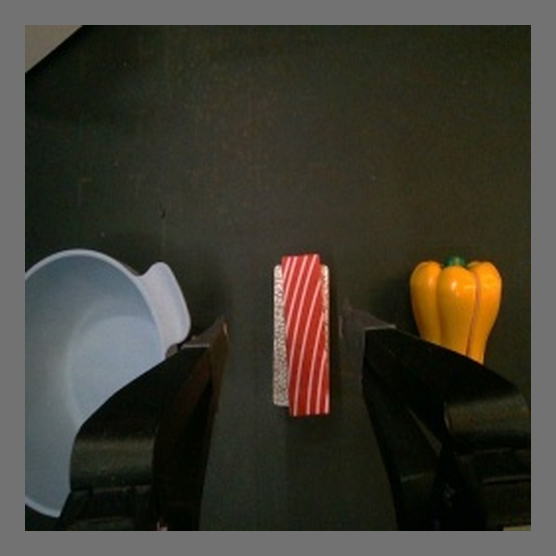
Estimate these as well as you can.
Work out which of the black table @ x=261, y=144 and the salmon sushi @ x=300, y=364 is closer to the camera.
The salmon sushi

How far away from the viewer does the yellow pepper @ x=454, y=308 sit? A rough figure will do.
Approx. 169 mm

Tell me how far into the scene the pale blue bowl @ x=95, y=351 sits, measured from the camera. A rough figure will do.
Approx. 201 mm

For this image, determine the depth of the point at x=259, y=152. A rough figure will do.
Approx. 220 mm

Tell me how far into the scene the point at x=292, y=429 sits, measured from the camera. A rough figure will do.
Approx. 206 mm

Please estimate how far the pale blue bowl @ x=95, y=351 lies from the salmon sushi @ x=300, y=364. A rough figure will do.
Approx. 134 mm

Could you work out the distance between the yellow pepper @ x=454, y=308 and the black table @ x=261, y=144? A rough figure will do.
Approx. 147 mm

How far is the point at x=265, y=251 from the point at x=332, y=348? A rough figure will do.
Approx. 67 mm

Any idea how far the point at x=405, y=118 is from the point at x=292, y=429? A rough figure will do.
Approx. 179 mm

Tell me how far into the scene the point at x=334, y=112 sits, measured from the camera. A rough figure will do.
Approx. 220 mm

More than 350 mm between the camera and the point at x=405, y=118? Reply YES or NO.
NO

